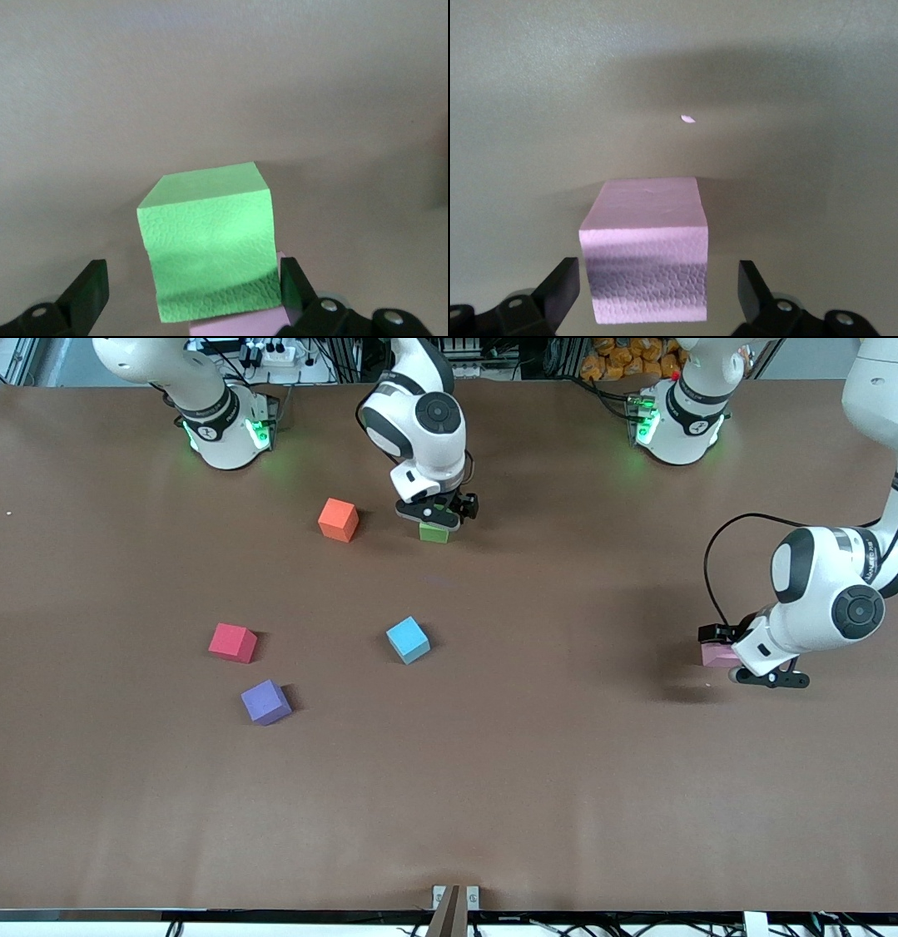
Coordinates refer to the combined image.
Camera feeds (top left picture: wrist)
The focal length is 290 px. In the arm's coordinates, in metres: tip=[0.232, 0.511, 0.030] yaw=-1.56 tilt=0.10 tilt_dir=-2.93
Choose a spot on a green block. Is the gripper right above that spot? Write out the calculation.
Green block: at (211, 242)
Spot straight below the gripper: (195, 261)
Offset right in the image: about 0.008 m
Offset up in the image: about 0.028 m
Image right, in the arm's axes = (cos(yaw), sin(yaw)) = (cos(-1.56), sin(-1.56)) = (0.011, -1.000)
Image up, in the arm's axes = (-sin(yaw), cos(yaw)) = (1.000, 0.011)
Move = offset right * image right + offset up * image up = 0.008 * (0.011, -1.000) + 0.028 * (1.000, 0.011) = (0.028, -0.008) m
Target = tip + move = (0.232, 0.511) + (0.028, -0.008) = (0.260, 0.503) m
Length of the move = sqrt(0.028^2 + (-0.008)^2) = 0.029 m
Lined up (within 0.02 m)? 0.029 >= 0.02, so no
